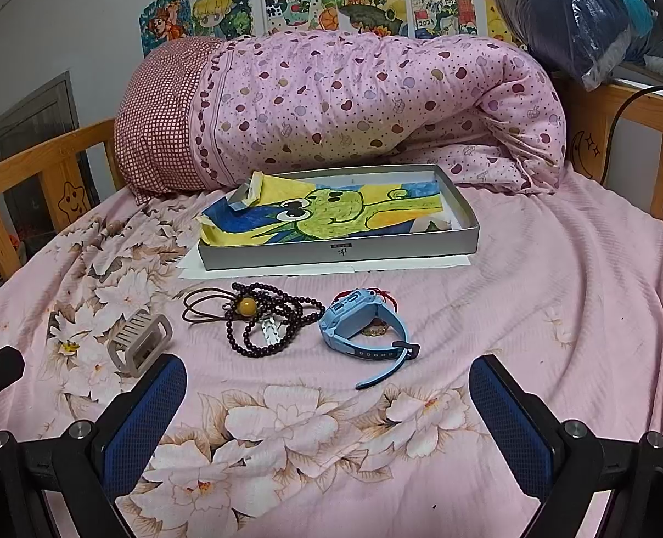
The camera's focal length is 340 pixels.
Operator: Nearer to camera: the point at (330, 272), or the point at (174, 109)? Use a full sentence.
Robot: Measured from the camera, the closer of the point at (330, 272) and the point at (174, 109) is the point at (330, 272).
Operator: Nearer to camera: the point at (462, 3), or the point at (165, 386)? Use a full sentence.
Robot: Measured from the camera, the closer of the point at (462, 3) and the point at (165, 386) is the point at (165, 386).
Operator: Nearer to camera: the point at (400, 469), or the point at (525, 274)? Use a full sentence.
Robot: Measured from the camera, the closer of the point at (400, 469) and the point at (525, 274) is the point at (400, 469).
